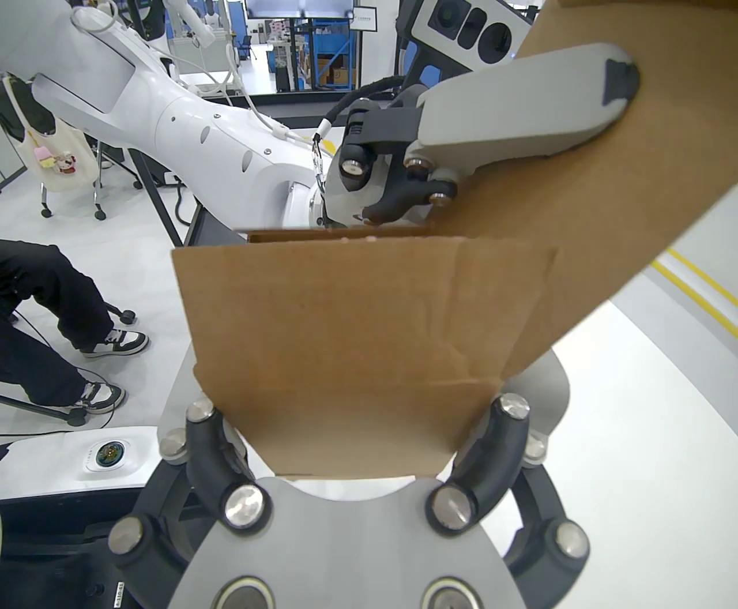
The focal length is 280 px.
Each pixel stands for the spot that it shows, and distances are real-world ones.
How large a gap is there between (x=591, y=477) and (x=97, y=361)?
125.8 centimetres

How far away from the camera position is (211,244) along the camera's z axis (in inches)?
32.01

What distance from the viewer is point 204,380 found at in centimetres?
7.5

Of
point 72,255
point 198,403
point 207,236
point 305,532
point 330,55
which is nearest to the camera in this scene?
point 305,532

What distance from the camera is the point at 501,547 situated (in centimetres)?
23.6

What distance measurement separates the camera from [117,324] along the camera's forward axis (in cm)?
96.6

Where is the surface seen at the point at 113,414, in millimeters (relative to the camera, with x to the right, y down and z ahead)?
(-710, 342, 778)

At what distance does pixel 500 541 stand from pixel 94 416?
104.6 cm

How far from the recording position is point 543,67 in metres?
0.06

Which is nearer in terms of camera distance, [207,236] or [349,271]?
[349,271]

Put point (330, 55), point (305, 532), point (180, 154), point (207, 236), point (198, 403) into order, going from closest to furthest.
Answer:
point (305, 532) → point (198, 403) → point (180, 154) → point (207, 236) → point (330, 55)

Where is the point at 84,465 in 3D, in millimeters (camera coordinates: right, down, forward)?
(-470, 288, 444)

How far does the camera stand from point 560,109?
0.06 meters

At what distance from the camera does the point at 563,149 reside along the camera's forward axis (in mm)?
63

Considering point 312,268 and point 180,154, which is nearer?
point 312,268

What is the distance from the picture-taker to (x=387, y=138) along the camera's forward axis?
9.2 cm

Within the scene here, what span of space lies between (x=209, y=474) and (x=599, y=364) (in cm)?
48.1

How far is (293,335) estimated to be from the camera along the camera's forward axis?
66 mm

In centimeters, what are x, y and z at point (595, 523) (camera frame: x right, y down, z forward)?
(23.1, 22.0, 24.6)

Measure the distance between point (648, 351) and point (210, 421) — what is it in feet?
1.87

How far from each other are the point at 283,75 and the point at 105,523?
3465mm

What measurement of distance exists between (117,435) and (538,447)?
678mm

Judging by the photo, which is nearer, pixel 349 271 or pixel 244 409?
pixel 349 271
